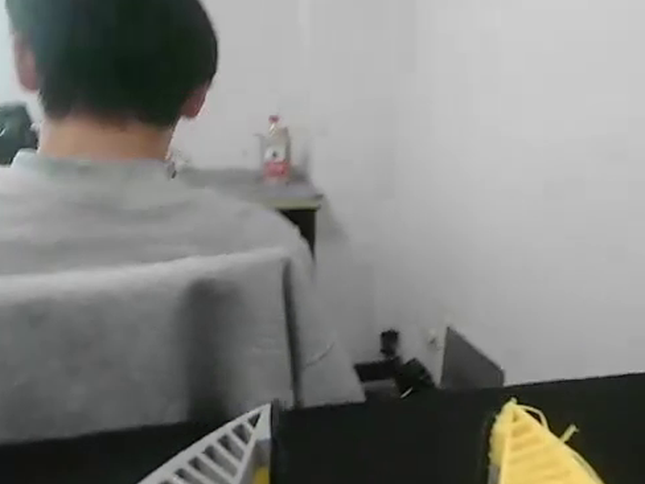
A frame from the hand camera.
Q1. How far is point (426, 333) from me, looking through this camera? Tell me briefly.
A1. Along the camera's viewing axis, point (426, 333) is 188.9 centimeters out.

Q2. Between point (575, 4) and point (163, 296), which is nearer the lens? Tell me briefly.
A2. Between point (163, 296) and point (575, 4), the lens is nearest to point (163, 296).

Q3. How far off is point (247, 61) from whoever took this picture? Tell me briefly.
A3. The range from the camera to point (247, 61) is 192.5 centimeters.

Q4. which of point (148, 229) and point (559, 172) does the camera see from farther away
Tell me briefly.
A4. Between point (559, 172) and point (148, 229), the one that lies farther from the camera is point (559, 172).

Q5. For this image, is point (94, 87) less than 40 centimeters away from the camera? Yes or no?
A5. No.

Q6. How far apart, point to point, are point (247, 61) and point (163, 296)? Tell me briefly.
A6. The distance from point (247, 61) to point (163, 296) is 154.4 centimeters.

